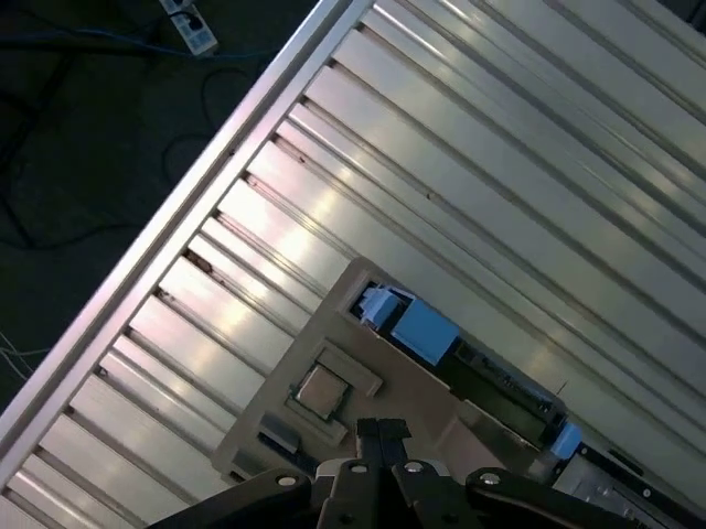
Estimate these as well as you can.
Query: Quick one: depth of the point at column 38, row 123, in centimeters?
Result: 118.6 cm.
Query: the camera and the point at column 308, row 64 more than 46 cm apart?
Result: No.
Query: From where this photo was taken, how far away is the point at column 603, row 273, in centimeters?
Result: The point at column 603, row 273 sits about 37.0 cm away.
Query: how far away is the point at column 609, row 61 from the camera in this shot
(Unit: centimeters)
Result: Its depth is about 37.4 cm.
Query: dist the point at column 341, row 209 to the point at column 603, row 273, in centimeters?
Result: Roughly 23.0 cm.
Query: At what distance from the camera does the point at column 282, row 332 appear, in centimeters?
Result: The depth is 35.9 cm.
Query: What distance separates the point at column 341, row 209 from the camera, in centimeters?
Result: The camera is 36.4 cm from the point at column 341, row 209.
